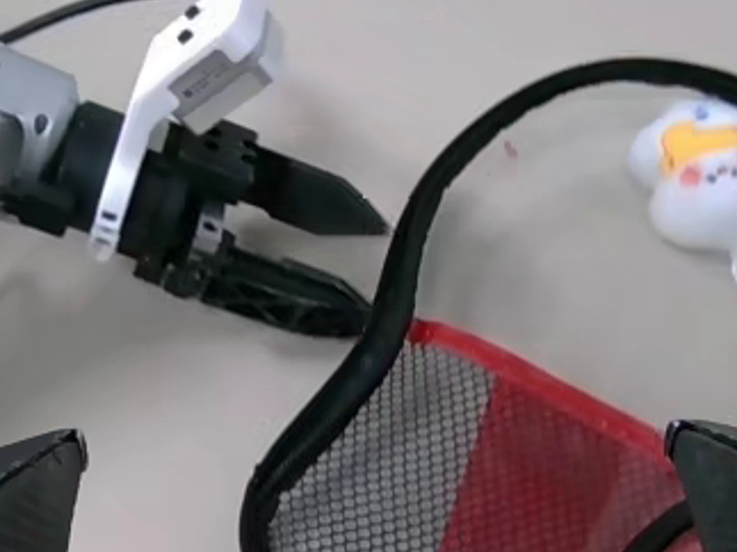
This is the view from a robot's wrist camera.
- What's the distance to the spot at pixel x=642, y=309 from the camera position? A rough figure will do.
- 36 cm
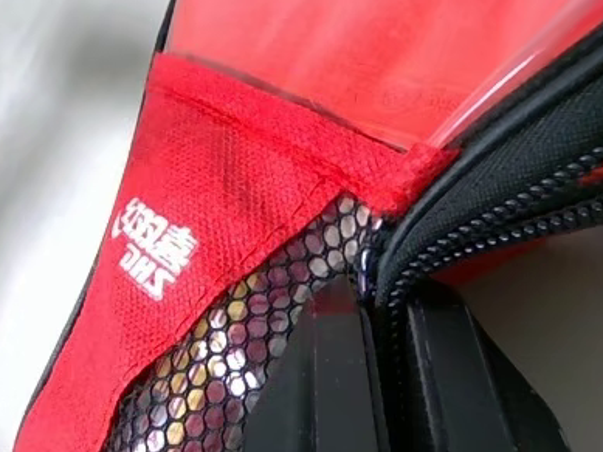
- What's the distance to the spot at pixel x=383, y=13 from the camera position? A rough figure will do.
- 11 cm
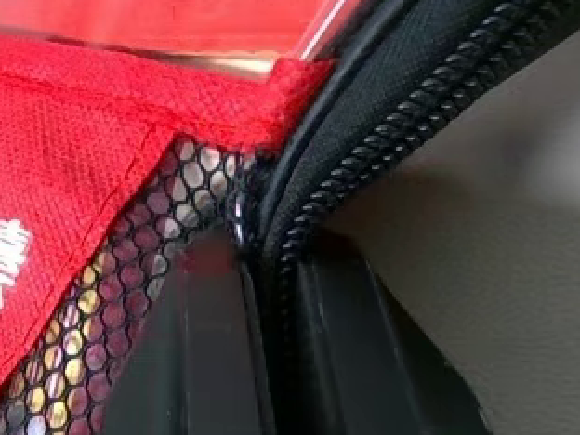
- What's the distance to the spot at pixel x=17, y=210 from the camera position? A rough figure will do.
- 11 cm
